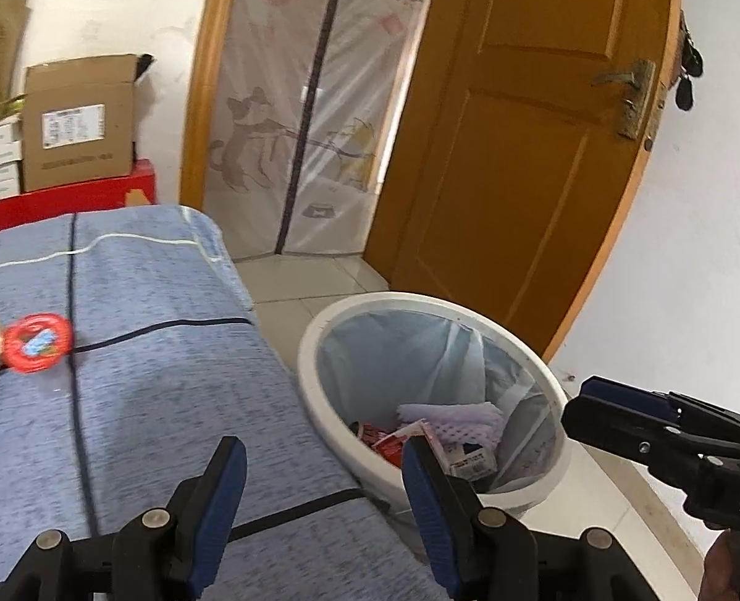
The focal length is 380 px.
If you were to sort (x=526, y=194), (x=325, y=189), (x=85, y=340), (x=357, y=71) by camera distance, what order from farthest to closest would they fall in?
1. (x=325, y=189)
2. (x=357, y=71)
3. (x=526, y=194)
4. (x=85, y=340)

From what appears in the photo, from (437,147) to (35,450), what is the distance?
4.316 ft

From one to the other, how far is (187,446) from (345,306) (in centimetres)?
19.8

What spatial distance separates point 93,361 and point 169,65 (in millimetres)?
832

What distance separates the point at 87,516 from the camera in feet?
0.404

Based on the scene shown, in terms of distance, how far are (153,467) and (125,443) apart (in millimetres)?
24

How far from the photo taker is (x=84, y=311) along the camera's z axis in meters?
0.243

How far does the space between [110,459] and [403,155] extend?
1.439 meters

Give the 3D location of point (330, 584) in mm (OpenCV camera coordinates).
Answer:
(-15, 128, 137)

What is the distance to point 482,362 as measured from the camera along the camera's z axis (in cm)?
39.2

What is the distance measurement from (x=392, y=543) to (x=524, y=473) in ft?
0.591

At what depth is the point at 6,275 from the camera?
9.69 inches

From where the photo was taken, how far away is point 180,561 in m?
0.057

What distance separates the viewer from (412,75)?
130.6 centimetres

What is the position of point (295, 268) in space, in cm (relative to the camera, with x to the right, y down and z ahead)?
(-29.3, -13.0, 148.9)

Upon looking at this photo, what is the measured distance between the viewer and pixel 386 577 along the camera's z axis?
0.491ft

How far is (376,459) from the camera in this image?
209mm

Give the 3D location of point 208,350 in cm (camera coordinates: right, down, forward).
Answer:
(-11.2, 3.3, 24.6)

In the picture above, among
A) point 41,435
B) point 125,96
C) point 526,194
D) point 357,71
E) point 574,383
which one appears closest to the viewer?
point 41,435

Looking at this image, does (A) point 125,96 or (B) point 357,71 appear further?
(B) point 357,71

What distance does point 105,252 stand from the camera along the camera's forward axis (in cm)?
31.3

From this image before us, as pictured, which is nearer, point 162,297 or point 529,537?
point 529,537

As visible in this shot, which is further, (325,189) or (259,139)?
(325,189)
